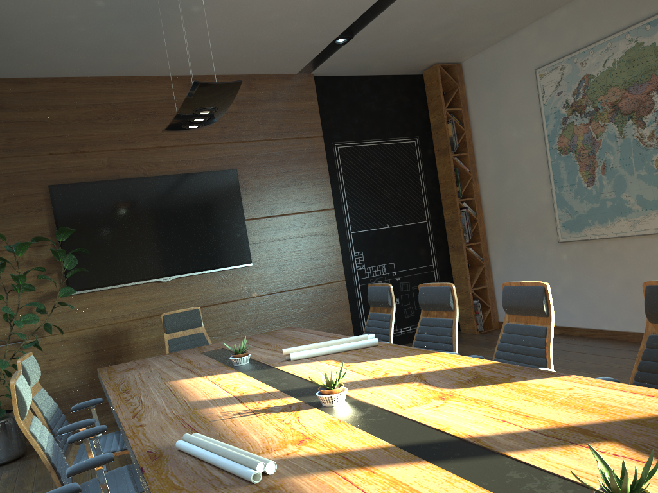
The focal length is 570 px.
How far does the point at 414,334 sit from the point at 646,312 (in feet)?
17.3

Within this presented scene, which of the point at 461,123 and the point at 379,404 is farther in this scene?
the point at 461,123

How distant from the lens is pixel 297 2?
5.10 metres

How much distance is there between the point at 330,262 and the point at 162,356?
2936 millimetres

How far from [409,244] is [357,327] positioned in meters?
1.40

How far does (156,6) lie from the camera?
476cm

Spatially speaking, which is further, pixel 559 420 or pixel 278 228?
pixel 278 228

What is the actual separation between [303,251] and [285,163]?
1.12 m

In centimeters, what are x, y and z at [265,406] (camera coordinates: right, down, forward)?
(-31, 65, 278)

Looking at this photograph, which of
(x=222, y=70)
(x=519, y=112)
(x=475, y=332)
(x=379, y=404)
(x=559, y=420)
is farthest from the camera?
(x=475, y=332)

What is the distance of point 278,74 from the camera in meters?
7.05

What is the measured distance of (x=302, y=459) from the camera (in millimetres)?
1989

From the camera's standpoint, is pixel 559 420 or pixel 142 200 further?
pixel 142 200

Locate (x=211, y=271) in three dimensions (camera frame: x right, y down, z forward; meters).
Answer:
(-1.36, -0.01, 6.57)

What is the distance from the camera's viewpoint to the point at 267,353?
4.24 metres

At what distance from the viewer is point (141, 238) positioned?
6253 millimetres

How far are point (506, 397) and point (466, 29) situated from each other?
5387mm

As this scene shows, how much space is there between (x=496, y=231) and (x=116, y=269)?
4.87 metres

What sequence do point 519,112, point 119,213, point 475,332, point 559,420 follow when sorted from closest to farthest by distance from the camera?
1. point 559,420
2. point 119,213
3. point 519,112
4. point 475,332

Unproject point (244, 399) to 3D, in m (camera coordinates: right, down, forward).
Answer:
(-0.44, 0.66, 2.97)

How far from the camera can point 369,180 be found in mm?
7689

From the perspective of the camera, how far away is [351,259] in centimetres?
755

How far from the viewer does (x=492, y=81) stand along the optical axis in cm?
736
